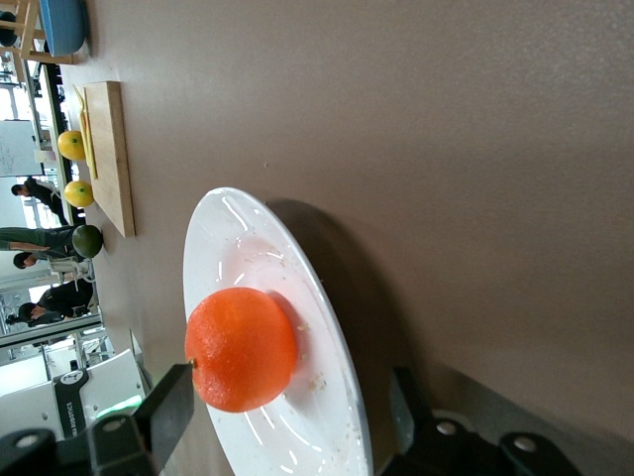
<question>What advance is still needed to bring the fingertips level with the orange at x=241, y=346, in cm? Number only.</question>
<answer>4.7</answer>
<question>To get the tool pointing straight at the plate at x=311, y=431, which way do I go and by how much, in cm?</question>
<answer>0.6 right / 6.9 down</answer>
<question>need to line the fingers up with the orange at x=241, y=346, which way, left or right?</question>
<answer>left</answer>
<question>The plate at x=311, y=431: how far in front of the fingers, along the direction the hand points, in cm? Number only.</question>
<answer>6.7</answer>
